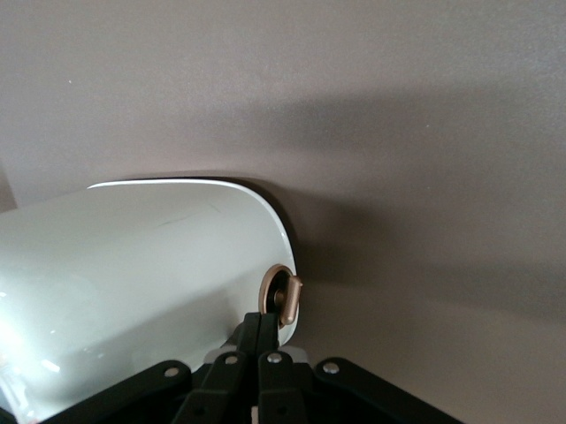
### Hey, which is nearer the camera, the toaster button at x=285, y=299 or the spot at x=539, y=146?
The spot at x=539, y=146

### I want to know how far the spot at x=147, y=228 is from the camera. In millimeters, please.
About 167 mm

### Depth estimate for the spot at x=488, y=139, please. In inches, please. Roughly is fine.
About 7 in

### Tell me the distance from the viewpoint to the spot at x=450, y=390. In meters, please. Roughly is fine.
About 0.22 m

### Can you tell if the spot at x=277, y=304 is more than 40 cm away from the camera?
Nope

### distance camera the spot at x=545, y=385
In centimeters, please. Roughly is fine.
About 19 cm

